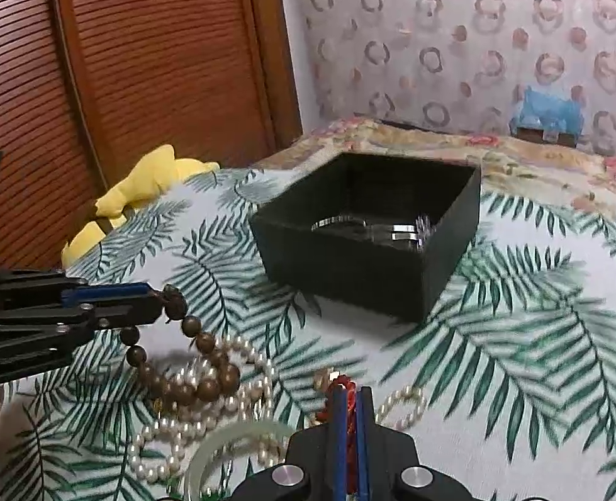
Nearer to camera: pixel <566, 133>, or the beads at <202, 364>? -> The beads at <202, 364>.
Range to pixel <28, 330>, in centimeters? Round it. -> 15cm.
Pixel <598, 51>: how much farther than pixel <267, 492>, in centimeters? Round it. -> 125cm.
